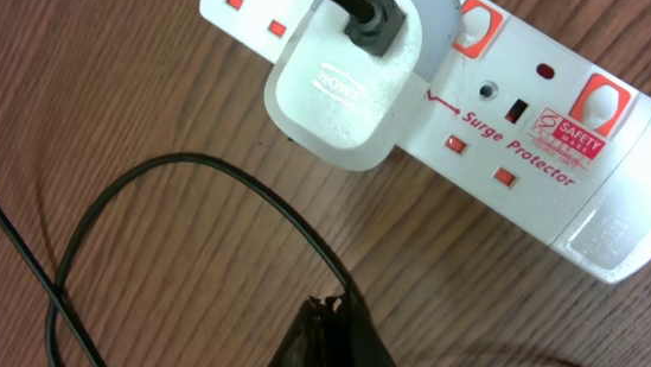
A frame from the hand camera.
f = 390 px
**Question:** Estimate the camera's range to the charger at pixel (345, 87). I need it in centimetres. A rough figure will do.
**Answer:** 12

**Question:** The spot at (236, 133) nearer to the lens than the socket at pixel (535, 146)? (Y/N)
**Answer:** N

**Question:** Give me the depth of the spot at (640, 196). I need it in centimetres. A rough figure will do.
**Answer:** 13

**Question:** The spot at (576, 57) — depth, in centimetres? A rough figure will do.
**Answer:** 14

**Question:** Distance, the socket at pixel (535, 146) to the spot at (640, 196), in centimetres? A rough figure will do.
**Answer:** 4

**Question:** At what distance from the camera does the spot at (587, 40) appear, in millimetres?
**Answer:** 152

